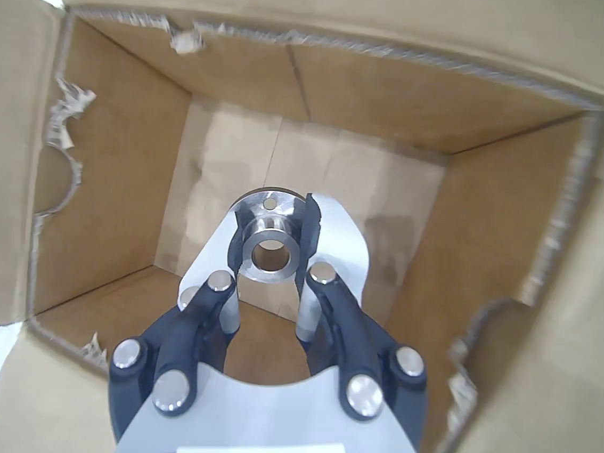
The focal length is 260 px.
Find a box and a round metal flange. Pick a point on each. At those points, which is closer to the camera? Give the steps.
Box: at (83, 138), depth ~ 18.8 cm
Round metal flange: at (270, 216), depth ~ 12.4 cm
Compare the depths: 12.4 < 18.8
Answer: round metal flange
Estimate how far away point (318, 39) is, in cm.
11.8
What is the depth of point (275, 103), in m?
0.229
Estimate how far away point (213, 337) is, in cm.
7.8
